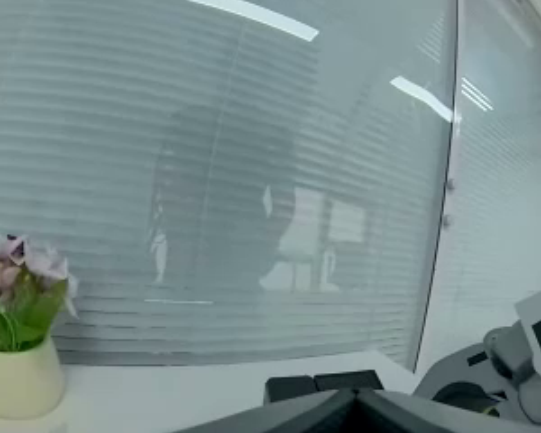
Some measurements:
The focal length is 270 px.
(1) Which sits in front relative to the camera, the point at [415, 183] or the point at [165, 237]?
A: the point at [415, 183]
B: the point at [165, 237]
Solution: B
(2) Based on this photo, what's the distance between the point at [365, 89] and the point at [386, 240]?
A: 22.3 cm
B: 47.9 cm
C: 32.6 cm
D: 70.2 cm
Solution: C
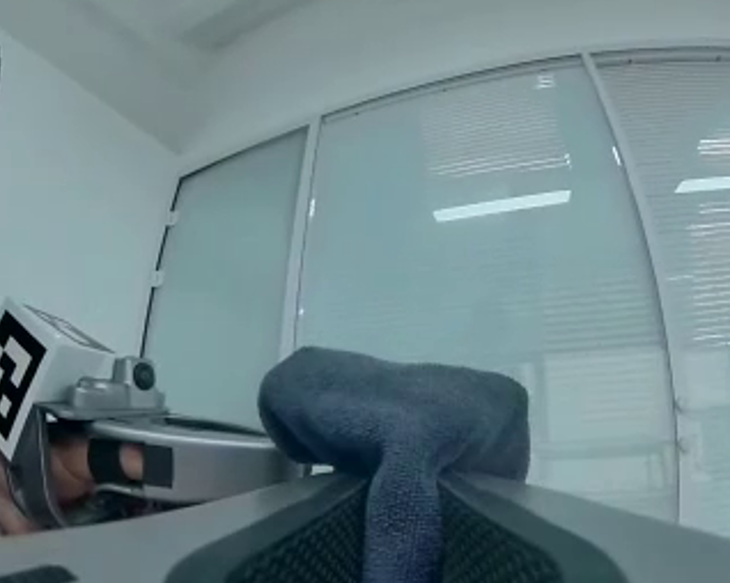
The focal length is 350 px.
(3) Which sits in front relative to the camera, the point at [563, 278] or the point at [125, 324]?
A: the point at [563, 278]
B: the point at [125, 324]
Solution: A
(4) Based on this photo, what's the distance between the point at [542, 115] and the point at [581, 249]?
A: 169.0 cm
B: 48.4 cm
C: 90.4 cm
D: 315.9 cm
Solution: B
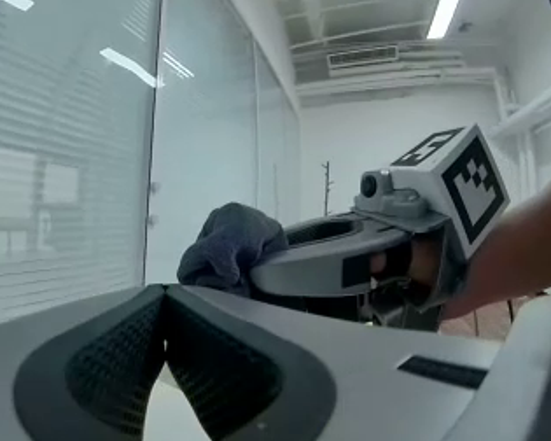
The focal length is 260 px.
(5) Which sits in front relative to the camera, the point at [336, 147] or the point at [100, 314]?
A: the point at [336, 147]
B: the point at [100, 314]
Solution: B
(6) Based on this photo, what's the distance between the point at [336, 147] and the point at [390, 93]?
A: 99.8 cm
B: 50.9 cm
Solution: A
